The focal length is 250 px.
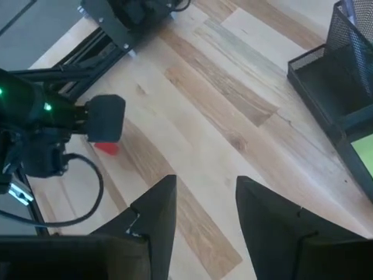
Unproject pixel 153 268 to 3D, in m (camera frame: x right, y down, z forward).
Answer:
(-0.008, 0.032, 0.062)

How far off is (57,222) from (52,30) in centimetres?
217.2

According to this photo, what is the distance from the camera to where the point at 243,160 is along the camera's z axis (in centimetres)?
34.9

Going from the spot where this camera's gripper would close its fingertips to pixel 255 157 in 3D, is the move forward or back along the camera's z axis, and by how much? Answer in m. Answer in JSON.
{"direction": "forward", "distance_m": 0.236}

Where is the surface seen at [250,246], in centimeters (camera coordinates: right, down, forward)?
(2.3, 3.8, 8.9)

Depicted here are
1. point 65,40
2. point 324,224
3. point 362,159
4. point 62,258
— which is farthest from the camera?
point 65,40

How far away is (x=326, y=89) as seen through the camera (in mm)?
340

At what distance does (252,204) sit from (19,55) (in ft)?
8.541

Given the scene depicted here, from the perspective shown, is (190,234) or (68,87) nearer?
(190,234)

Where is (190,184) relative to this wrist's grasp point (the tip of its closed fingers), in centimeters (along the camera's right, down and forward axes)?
(-0.4, 4.5, 25.4)

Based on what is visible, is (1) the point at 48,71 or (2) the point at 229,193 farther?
(1) the point at 48,71

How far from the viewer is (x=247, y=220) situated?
0.092 meters

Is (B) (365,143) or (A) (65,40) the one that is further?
(A) (65,40)

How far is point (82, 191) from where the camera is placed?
1.376 feet

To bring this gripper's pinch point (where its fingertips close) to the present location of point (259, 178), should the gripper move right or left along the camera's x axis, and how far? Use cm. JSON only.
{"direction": "right", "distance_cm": 8.7}

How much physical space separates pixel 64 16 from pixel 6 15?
2.557 feet

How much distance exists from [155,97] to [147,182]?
14.6cm

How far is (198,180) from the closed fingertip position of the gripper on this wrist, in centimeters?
25.5

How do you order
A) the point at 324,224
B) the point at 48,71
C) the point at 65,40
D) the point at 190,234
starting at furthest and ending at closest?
the point at 65,40 → the point at 48,71 → the point at 190,234 → the point at 324,224

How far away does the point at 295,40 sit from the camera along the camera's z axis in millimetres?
382

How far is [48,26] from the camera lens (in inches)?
83.23

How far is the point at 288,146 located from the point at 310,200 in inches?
2.93

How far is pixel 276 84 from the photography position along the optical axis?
36.9 cm

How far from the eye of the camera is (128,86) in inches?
18.11

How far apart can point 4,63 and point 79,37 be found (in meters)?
2.125

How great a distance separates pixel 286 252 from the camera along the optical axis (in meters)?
0.065

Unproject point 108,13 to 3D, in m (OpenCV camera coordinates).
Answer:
(-0.152, -0.246, 0.489)
